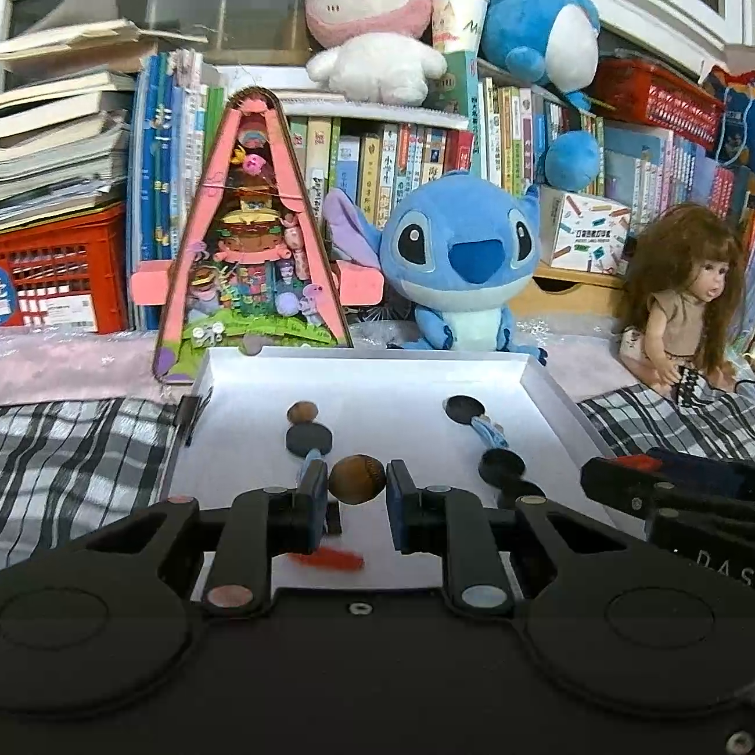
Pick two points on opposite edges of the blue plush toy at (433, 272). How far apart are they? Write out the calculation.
True span ~ 14.7 cm
Opposite edges: (429, 182), (437, 349)
Apparent span = sqrt((437 - 429)**2 + (349 - 182)**2) = 167 px
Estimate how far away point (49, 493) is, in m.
0.216
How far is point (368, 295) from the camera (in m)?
0.382
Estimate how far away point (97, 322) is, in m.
0.394
